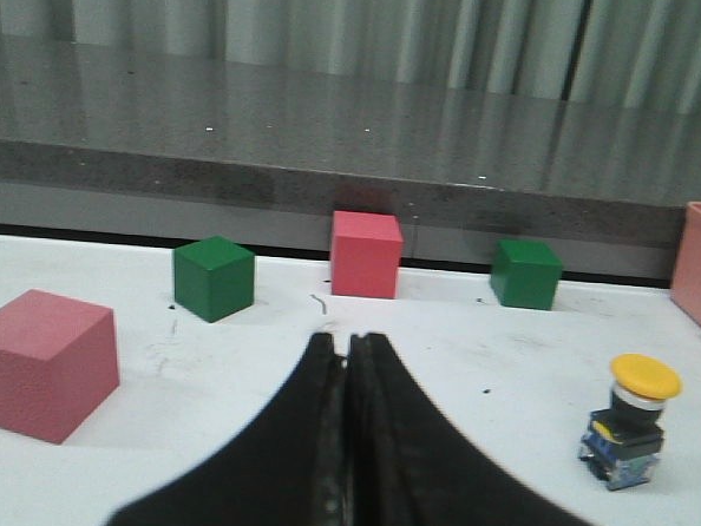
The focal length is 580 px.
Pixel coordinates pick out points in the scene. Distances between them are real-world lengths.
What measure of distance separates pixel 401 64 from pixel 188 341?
0.837m

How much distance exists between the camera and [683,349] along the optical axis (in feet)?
1.666

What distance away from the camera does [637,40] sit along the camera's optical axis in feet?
3.695

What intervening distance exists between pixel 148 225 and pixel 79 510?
323 mm

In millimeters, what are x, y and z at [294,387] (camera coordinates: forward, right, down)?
(92, -9, 20)

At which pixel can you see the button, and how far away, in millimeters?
(631, 421), 342 millimeters

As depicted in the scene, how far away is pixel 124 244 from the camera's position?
1.894ft

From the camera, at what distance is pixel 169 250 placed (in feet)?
1.865

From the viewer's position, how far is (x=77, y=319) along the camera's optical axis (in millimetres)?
348

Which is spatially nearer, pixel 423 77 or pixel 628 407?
pixel 628 407

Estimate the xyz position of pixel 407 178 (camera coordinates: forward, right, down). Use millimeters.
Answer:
(554, 55, -81)

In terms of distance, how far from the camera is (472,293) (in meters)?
0.561

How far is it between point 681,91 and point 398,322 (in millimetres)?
1013

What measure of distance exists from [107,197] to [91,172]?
2.7cm

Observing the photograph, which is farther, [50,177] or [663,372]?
[50,177]

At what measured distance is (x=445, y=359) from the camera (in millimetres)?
457

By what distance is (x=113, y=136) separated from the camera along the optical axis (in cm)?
57.0

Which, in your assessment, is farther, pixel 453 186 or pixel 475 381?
pixel 453 186
